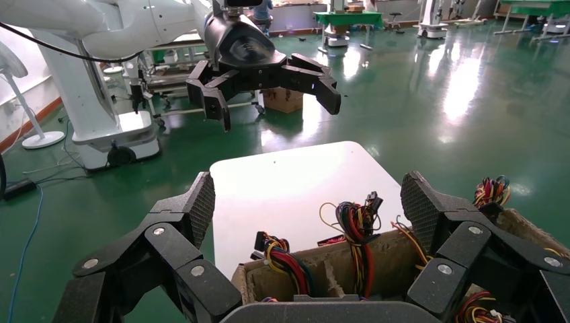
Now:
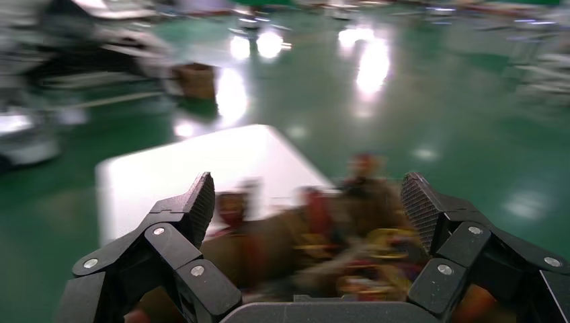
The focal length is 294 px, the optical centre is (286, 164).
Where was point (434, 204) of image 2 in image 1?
on the gripper
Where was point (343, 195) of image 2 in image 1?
hidden
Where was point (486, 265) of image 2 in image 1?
on the gripper
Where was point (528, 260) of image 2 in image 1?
on the gripper
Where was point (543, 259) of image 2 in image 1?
on the gripper
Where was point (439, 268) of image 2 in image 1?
on the gripper
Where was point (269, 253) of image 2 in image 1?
[377, 266]
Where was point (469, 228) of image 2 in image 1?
on the gripper
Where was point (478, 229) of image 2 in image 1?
on the gripper
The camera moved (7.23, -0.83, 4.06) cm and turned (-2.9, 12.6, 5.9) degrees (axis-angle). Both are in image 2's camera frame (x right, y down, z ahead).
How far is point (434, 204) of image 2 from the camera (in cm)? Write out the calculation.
Match in image 1: it moves with the camera, so can't triangulate
Depth ≈ 11.6 cm
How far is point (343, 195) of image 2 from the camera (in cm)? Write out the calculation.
Match in image 1: hidden, so can't triangulate
Depth ≈ 41.7 cm
